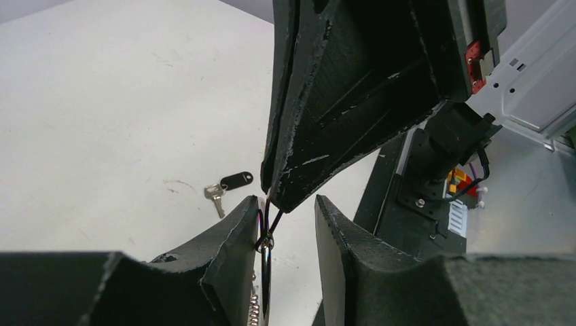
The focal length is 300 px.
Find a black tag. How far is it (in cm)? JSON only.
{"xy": [240, 179], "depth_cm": 41.8}
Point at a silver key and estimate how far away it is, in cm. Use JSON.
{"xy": [212, 190], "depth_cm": 40.1}
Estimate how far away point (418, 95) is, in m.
0.12
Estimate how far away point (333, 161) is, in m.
0.13
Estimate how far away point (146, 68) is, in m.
0.52
